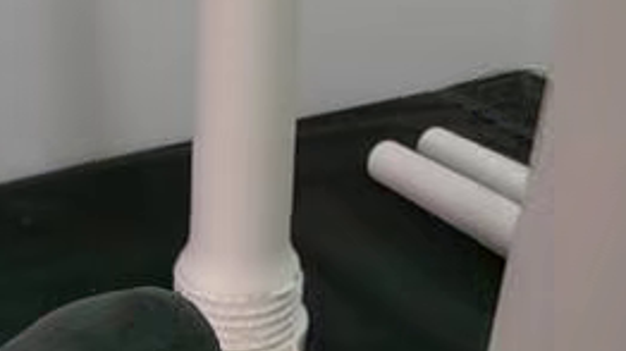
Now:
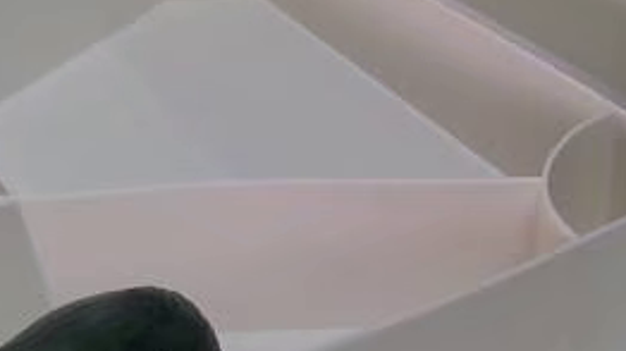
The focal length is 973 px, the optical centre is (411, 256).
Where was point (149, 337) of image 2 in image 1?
on the gripper
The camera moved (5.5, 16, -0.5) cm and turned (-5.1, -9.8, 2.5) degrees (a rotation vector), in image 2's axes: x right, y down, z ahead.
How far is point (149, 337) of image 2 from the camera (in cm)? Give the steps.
In image 1: it moves with the camera, so can't triangulate
Estimated depth ≈ 8.8 cm
